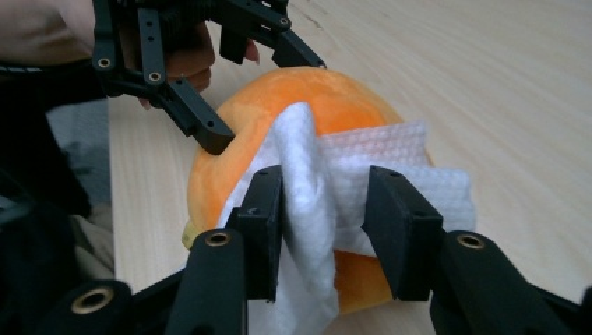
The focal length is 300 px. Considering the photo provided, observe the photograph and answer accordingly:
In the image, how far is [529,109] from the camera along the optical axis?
0.245 meters

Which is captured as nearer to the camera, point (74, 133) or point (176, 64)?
point (176, 64)

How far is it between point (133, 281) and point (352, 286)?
0.148 meters

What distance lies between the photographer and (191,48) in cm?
20.6

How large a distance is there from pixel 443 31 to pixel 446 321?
35.7 cm

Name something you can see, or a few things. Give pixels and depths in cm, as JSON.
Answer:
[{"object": "plush ball", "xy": [252, 110], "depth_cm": 13.9}, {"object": "white wipe", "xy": [328, 194], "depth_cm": 9.1}]

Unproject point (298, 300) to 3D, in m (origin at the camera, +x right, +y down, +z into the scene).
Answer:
(0.001, 0.038, 0.085)

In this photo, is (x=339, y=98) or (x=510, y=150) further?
(x=510, y=150)

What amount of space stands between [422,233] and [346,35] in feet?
1.113

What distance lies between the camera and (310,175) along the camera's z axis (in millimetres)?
88

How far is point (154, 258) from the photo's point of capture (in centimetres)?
20.0

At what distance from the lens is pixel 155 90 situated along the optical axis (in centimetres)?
14.5

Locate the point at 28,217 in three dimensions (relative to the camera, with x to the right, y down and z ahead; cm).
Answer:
(-27.4, 5.1, 31.0)

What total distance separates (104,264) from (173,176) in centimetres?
13.6

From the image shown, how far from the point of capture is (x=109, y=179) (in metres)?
1.161

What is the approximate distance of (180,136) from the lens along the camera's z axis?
277 millimetres

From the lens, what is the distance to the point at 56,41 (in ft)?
0.844
